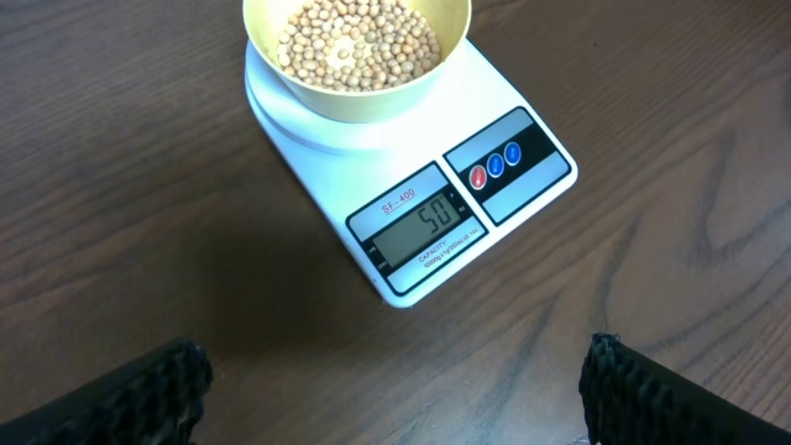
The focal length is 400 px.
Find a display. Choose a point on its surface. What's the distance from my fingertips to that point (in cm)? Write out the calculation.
Where the fingertips would meet: at (394, 364), depth ≈ 9.5 cm
Display: at (433, 218), depth ≈ 23.9 cm
Forward = object depth − fingertip depth = 23.9 − 9.5 = 14.4 cm
Right of the fingertips ≈ 2.2 cm
Down from the fingertips ≈ -3.7 cm
Straight-line distance = √(forward² + right² + down²) = √(14.4² + 2.2² + (-3.7)²) = 15.0 cm
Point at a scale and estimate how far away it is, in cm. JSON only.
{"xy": [427, 181], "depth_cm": 24.5}
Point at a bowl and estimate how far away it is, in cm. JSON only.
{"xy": [344, 105], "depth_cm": 21.3}
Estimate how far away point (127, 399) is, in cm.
7.0
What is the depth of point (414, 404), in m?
0.220
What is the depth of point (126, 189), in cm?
25.6
